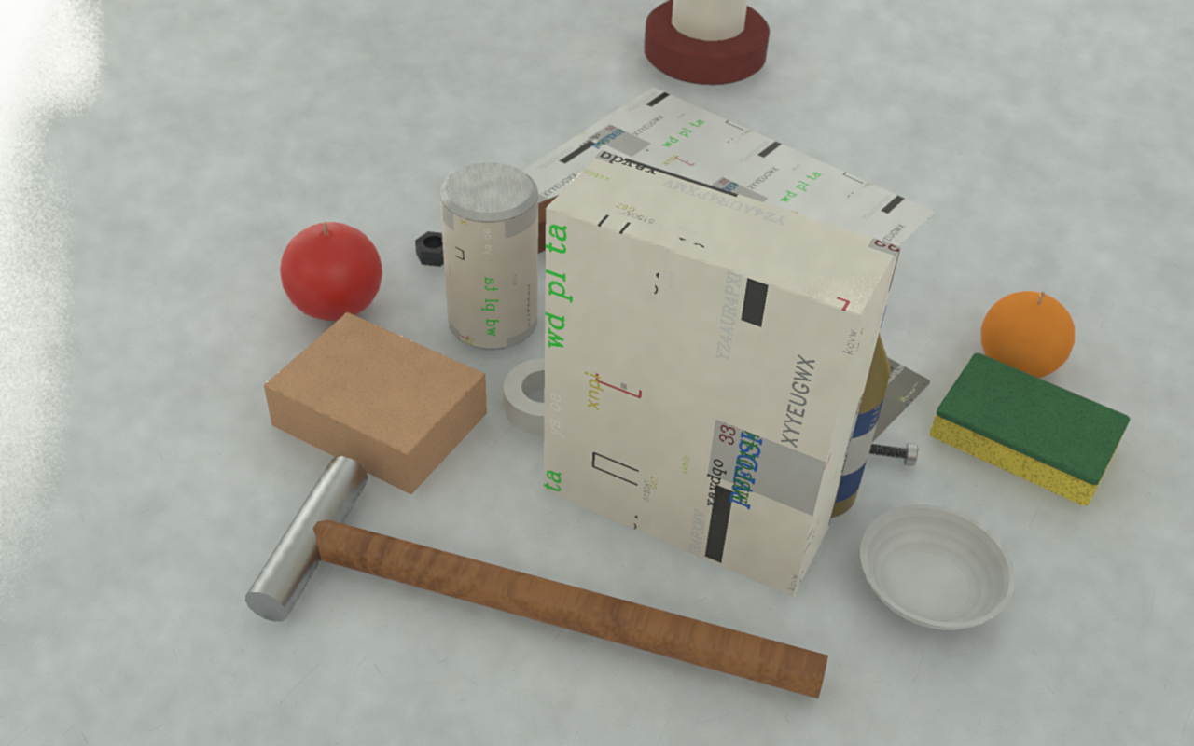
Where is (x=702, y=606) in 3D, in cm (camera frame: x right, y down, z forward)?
(6.3, 14.0, 74.0)

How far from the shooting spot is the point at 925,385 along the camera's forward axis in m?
0.885

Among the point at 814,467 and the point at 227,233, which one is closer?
the point at 814,467

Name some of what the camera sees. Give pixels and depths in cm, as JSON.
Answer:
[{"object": "sponge", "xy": [1030, 428], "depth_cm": 82.0}, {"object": "bolt", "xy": [897, 452], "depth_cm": 82.4}]

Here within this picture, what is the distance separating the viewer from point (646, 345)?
26.51 inches

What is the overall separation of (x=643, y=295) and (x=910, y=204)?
472 millimetres

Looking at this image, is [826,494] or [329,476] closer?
[826,494]

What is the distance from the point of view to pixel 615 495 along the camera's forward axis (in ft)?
2.520

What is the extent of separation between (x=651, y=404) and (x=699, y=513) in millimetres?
83

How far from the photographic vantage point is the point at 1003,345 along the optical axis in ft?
2.838

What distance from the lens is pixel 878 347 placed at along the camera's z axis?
28.09 inches

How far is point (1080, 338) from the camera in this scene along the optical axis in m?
0.929

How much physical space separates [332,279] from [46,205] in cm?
30.1

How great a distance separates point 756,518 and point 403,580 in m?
0.210

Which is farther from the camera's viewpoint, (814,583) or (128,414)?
(128,414)

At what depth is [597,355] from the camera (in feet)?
2.288

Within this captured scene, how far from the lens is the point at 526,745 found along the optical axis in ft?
2.198

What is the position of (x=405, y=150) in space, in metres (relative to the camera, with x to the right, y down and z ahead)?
(-0.167, -0.193, 1.078)
